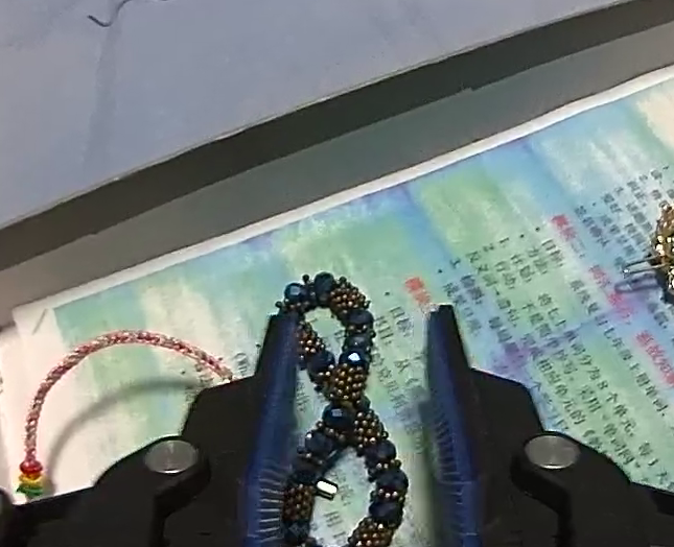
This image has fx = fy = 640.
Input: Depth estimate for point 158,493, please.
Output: Around 7.7 centimeters
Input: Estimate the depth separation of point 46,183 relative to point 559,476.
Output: Around 11.6 centimeters
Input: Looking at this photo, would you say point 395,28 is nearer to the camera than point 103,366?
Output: No
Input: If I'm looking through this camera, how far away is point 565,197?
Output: Around 17.6 centimeters
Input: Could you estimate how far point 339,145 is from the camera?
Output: Around 16.9 centimeters
